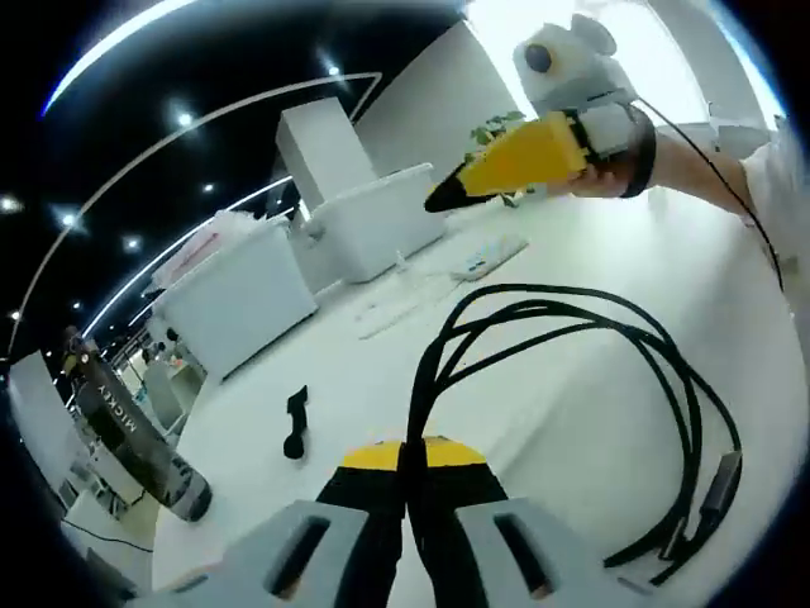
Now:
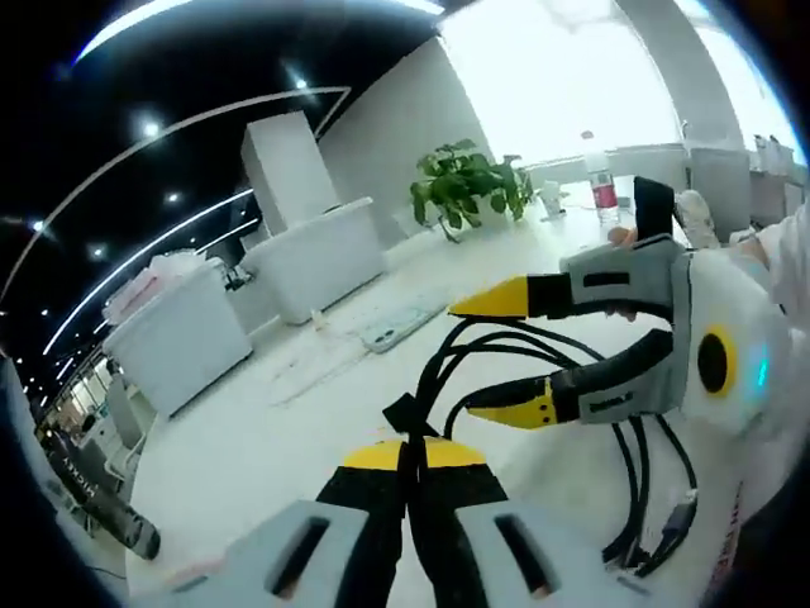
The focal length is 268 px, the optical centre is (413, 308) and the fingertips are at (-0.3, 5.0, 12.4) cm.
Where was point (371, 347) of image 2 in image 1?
[464, 277]
